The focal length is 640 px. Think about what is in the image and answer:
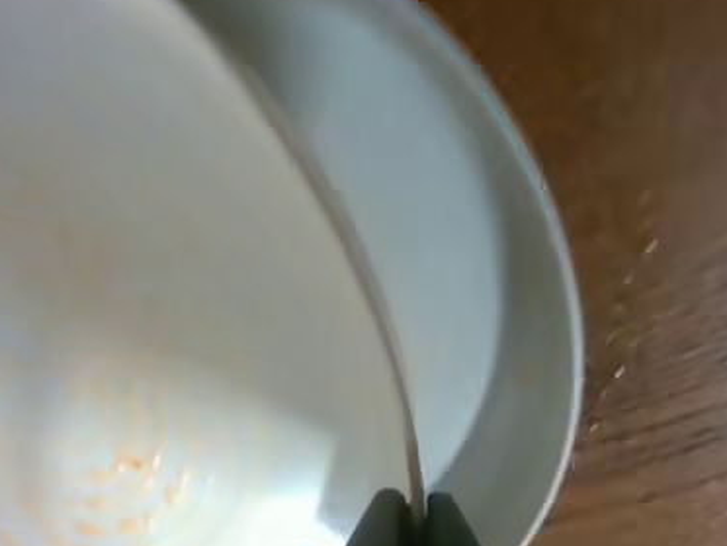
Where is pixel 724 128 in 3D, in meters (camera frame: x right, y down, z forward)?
(0.068, -0.027, 0.115)

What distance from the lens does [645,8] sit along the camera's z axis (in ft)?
0.369

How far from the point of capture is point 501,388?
13.3 cm

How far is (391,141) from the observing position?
0.123m

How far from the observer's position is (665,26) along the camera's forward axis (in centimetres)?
11.3

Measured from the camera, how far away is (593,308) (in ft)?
0.441

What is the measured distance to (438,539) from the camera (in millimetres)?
74

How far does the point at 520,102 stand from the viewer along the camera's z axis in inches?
4.87

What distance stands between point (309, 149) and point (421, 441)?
6.9 cm

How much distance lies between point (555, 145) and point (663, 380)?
58 mm

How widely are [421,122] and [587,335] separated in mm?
60

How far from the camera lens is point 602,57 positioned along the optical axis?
11.7 cm

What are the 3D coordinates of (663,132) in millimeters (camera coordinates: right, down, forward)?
(58, -27, 119)

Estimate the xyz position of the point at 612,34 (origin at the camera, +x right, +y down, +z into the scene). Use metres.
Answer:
(0.047, -0.044, 0.115)

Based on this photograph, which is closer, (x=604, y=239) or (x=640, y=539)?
(x=604, y=239)

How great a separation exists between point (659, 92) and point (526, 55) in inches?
1.03

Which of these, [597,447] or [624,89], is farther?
[597,447]

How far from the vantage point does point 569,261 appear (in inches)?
5.09

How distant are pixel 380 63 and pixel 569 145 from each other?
0.134 ft

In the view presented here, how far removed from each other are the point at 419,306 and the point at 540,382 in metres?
0.030

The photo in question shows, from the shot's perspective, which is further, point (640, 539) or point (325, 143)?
point (640, 539)
